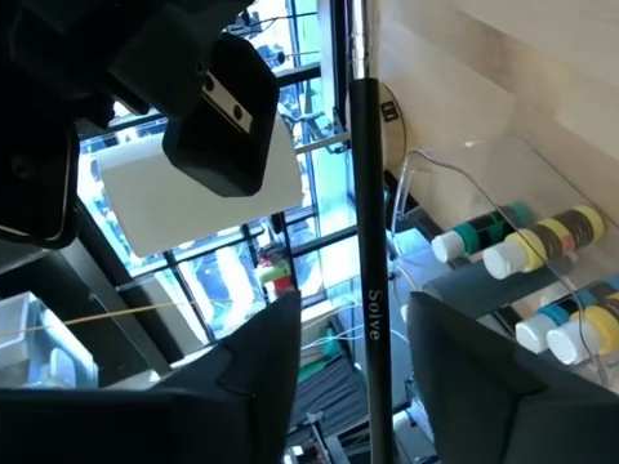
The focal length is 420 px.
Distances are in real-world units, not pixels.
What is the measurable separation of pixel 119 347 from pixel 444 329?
15.165 ft

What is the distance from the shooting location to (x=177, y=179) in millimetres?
537

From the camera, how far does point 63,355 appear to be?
3202 millimetres

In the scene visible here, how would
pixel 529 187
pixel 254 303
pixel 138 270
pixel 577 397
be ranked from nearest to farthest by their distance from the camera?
1. pixel 577 397
2. pixel 529 187
3. pixel 138 270
4. pixel 254 303

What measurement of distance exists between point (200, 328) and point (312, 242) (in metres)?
2.110

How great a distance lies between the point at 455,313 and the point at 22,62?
0.409 feet

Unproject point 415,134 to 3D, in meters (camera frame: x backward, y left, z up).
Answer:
(-0.584, -0.150, 0.136)

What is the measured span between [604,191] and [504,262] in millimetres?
103

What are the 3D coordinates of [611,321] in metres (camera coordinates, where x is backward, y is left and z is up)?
(-0.283, -0.209, -0.062)

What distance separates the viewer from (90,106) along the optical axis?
0.129 metres

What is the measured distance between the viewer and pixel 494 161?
448 millimetres

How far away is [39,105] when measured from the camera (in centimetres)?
12.0

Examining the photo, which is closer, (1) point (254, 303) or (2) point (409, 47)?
(2) point (409, 47)

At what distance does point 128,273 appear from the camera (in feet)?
12.631

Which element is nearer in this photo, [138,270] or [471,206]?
[471,206]

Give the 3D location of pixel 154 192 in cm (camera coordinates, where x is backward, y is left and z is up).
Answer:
(-53.2, 19.7, 5.0)

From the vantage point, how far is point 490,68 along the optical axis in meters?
0.407

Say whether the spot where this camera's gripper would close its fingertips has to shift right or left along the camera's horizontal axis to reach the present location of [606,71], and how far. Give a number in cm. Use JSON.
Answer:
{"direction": "right", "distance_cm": 20.5}

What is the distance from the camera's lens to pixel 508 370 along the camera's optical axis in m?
0.064

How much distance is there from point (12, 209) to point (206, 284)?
14.286 feet

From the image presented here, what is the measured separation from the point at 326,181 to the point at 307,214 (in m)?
0.619

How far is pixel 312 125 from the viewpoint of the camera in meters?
3.430

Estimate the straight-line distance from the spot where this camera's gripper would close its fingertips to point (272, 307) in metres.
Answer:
0.026

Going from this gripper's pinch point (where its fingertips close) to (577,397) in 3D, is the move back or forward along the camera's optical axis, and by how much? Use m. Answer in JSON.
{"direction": "back", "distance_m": 0.054}

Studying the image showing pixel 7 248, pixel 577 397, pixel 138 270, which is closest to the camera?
pixel 577 397

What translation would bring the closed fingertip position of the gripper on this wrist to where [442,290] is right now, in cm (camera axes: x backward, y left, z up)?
(-26.3, -10.8, -3.3)
